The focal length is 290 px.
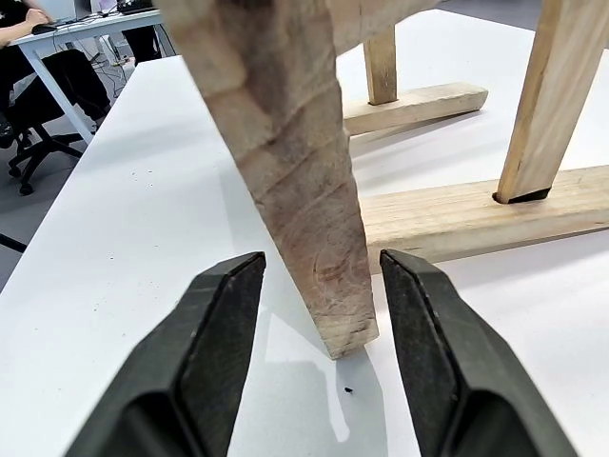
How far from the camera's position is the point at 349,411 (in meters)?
0.12

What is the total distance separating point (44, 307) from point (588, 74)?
0.32 m

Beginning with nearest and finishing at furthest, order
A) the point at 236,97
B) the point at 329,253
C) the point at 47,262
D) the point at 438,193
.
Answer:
the point at 236,97
the point at 329,253
the point at 438,193
the point at 47,262

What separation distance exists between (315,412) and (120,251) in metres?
0.18

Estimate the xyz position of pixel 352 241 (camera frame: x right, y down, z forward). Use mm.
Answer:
(11, 0, 90)

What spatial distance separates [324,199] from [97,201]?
27.6 cm

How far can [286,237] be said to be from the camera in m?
0.08

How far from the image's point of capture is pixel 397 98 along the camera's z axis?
10.49 inches

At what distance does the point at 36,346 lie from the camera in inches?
6.39

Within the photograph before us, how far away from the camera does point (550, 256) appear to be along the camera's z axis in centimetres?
15.6

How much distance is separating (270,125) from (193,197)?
203 millimetres

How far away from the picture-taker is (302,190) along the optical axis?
75 mm

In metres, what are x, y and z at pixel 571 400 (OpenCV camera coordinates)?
(0.098, 0.061, 0.110)

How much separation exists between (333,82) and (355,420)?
0.12 metres

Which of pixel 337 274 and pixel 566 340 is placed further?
pixel 566 340

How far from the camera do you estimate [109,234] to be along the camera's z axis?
22.7 centimetres

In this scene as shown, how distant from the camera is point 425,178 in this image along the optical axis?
0.720 feet

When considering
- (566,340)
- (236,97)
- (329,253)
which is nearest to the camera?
(236,97)

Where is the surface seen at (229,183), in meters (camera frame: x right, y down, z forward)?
(-0.076, -0.053, 0.255)

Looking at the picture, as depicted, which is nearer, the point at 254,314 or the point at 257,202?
the point at 257,202

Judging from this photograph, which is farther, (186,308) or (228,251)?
(228,251)

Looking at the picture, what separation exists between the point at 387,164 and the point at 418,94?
3.56 inches

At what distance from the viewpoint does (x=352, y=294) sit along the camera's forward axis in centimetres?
10.4
